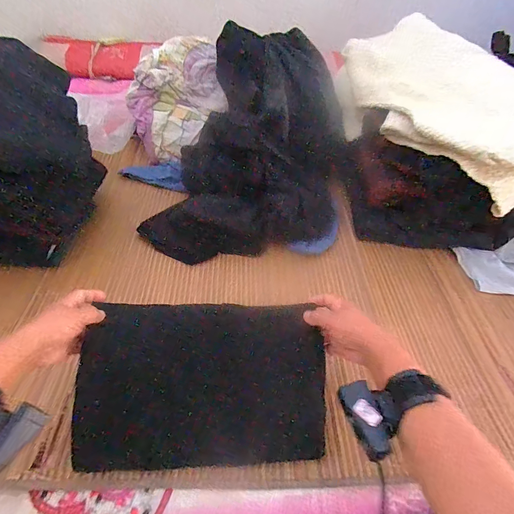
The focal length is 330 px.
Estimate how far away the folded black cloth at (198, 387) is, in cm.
43.8
